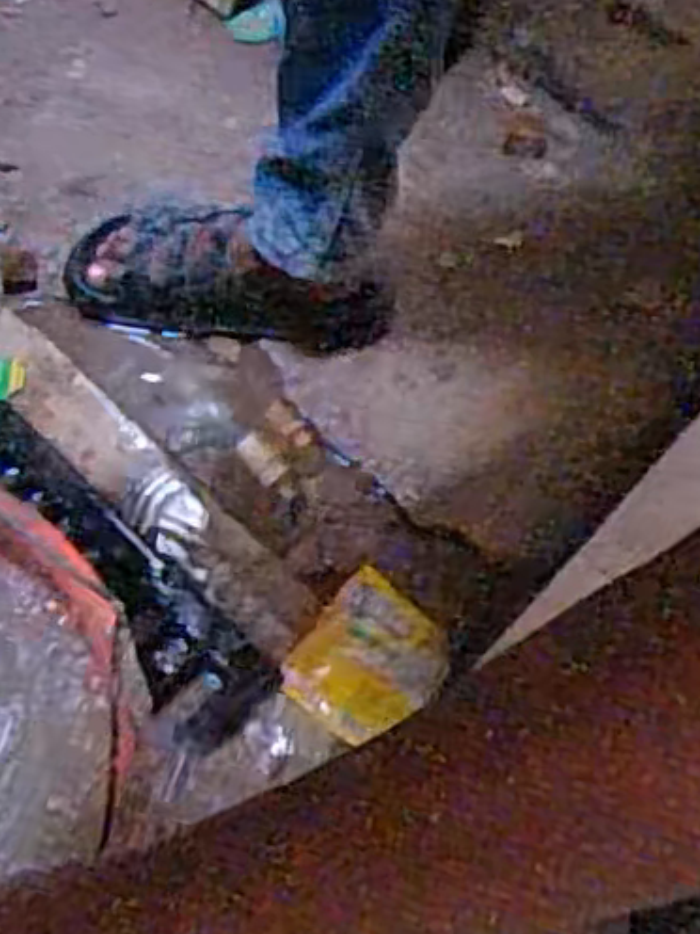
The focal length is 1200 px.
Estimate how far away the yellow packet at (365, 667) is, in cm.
91.3
